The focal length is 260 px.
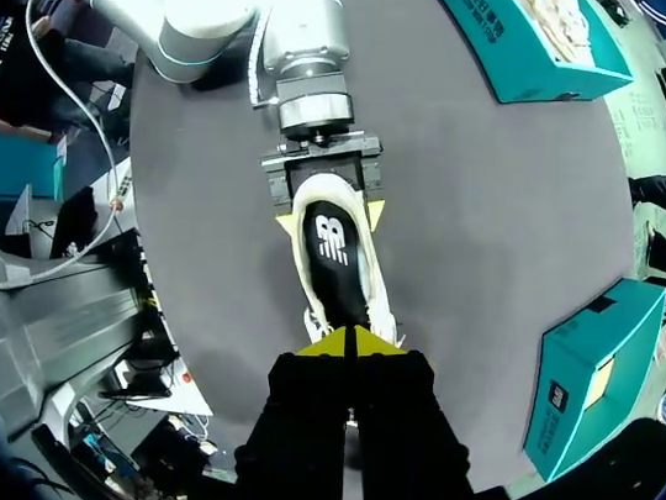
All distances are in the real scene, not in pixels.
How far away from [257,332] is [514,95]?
508mm

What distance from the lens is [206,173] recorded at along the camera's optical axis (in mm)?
334

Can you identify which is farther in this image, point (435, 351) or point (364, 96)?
point (435, 351)

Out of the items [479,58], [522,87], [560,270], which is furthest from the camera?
[560,270]

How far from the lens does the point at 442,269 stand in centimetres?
32.9

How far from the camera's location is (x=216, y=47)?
0.675 ft

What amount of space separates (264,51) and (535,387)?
68.5 cm

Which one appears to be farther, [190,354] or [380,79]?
[190,354]

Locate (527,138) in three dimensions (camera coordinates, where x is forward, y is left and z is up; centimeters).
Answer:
(29.6, -30.0, 16.9)

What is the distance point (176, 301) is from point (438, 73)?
0.532m

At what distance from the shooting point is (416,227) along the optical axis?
1.066 ft

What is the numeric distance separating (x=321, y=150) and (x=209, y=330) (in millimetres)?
310

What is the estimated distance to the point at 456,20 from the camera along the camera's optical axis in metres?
0.275

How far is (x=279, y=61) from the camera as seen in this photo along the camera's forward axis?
0.689 feet

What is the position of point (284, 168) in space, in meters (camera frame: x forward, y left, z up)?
(0.274, 0.054, 0.089)

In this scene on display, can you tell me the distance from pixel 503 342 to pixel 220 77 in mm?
617

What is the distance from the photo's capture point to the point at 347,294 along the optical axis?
0.994 ft

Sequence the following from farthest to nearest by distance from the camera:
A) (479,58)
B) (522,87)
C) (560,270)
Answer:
1. (560,270)
2. (479,58)
3. (522,87)

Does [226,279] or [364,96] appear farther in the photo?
[226,279]

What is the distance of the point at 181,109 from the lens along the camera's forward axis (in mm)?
325

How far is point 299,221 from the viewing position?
0.241 meters

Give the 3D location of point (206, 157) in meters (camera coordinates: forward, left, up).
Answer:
(0.331, 0.186, 0.130)

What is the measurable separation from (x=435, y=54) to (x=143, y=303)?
91.3 centimetres
